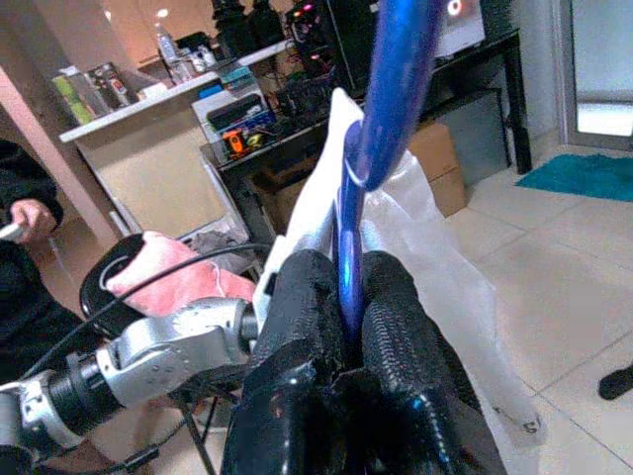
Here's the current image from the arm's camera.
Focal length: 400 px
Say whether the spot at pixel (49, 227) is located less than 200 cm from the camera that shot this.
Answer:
Yes
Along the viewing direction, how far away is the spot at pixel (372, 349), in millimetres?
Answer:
63
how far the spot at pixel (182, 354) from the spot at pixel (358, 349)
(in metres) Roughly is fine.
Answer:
0.32
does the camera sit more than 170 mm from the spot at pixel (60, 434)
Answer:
Yes
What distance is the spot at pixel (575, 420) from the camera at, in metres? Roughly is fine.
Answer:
0.92
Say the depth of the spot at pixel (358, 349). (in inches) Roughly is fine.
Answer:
3
